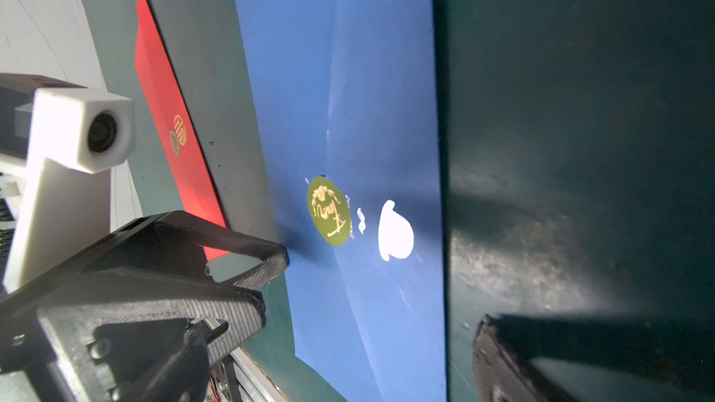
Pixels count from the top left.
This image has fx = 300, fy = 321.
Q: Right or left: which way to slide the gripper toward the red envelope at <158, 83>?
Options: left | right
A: left
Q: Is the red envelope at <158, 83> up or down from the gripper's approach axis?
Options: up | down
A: up
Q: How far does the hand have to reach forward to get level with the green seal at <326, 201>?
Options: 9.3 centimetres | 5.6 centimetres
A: 5.6 centimetres
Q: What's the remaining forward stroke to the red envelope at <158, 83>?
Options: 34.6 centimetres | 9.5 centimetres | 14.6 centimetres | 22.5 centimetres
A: 22.5 centimetres
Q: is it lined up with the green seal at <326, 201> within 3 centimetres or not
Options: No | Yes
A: Yes
